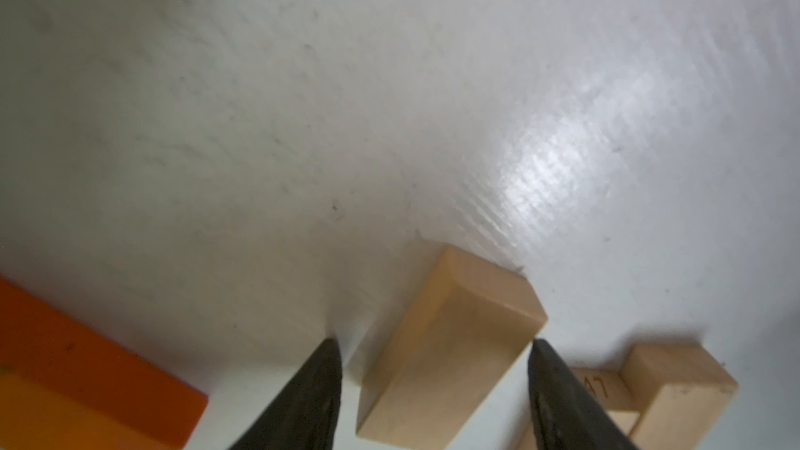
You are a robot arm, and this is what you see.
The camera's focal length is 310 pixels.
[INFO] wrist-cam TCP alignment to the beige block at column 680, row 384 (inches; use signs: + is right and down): (+3.0, +0.3)
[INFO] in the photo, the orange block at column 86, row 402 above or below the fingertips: below
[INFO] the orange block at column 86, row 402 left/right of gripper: left
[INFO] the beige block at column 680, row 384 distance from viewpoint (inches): 3.7
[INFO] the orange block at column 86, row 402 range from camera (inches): 3.0
